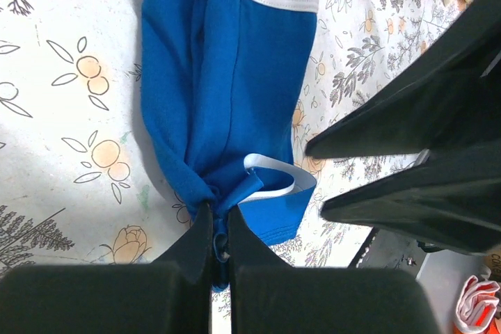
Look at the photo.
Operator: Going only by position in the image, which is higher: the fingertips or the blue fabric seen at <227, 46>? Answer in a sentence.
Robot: In the image, the blue fabric seen at <227, 46> appears higher than the fingertips.
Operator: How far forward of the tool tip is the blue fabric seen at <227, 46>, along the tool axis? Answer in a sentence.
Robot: Counting only the direction the gripper points, the blue fabric seen at <227, 46> is ahead of the jaw tips by 6 centimetres.
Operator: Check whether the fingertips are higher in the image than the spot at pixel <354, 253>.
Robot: Yes.
